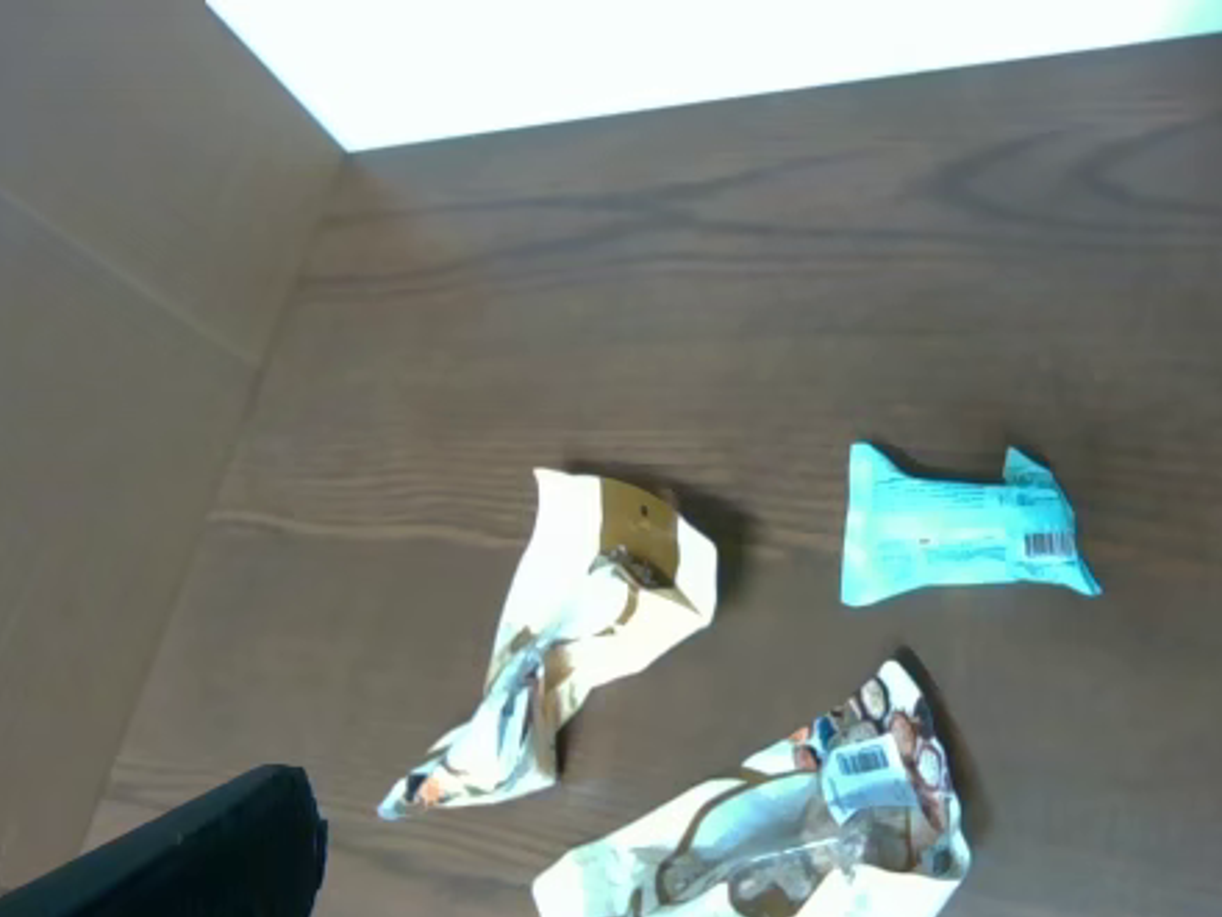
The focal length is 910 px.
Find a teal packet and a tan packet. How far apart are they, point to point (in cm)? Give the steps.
Teal packet: at (940, 532), depth ≈ 44.2 cm
Tan packet: at (612, 584), depth ≈ 47.6 cm
Offset across the image ≈ 16.8 cm
Depth offset = 47.6 - 44.2 = 3.4 cm
Distance = √(offset across the image² + depth offset²) = √(16.8² + 3.4²) = 17.1 cm
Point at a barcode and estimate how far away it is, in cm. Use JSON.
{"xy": [1051, 543], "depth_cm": 42.7}
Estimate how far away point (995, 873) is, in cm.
41.2
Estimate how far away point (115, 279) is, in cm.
60.1
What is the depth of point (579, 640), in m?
0.48
